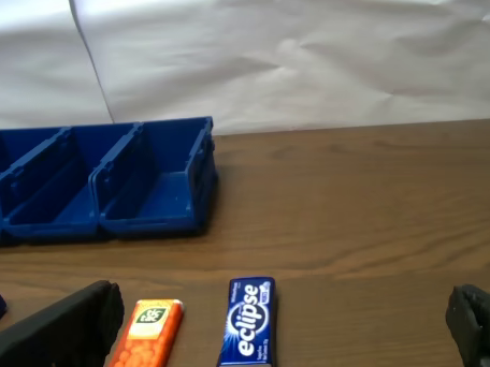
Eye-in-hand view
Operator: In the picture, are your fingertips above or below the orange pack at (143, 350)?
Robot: In the picture, the fingertips are above the orange pack at (143, 350).
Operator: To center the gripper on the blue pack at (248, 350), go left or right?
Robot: For the blue pack at (248, 350), it's left.
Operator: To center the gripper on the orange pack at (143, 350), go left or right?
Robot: For the orange pack at (143, 350), it's left.
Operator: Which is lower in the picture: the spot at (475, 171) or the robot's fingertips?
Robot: The robot's fingertips are lower in the picture.
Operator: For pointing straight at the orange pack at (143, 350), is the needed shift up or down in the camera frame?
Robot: Shift down.
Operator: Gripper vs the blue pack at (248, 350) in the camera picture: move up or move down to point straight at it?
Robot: Down, toward the blue pack at (248, 350).
